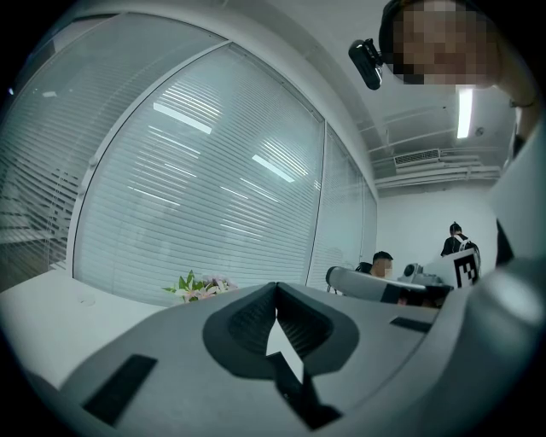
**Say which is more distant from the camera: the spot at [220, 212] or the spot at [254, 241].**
That would be the spot at [254, 241].

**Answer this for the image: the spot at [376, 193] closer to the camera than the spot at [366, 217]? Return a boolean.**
False

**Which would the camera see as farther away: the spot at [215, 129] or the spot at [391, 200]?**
My answer is the spot at [391, 200].

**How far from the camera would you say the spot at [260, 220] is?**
About 22.6 inches.

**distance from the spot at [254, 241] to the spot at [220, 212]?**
They're about 7.5 inches apart.

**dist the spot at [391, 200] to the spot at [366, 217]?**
My estimate is 46.0 inches.

